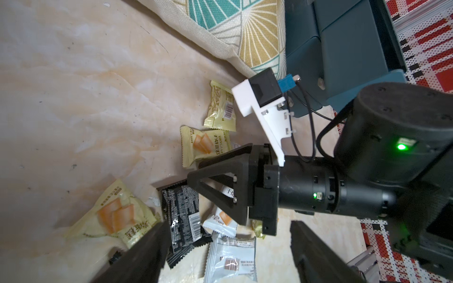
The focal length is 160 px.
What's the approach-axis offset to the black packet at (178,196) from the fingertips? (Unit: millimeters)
79 millimeters from the fingertips.
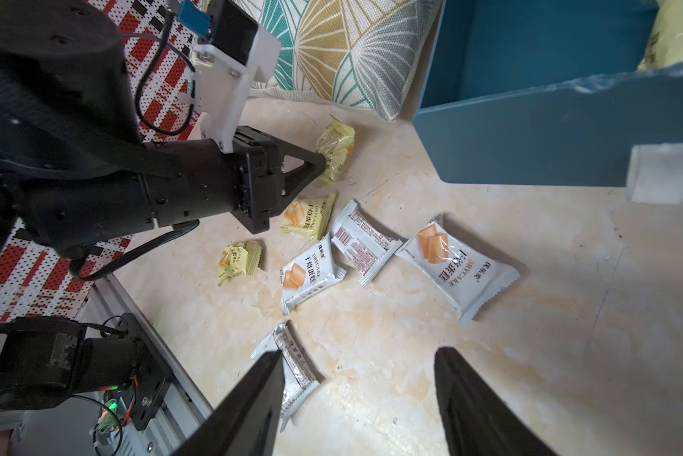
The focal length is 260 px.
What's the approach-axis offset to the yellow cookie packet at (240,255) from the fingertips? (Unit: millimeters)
213 millimeters from the fingertips.
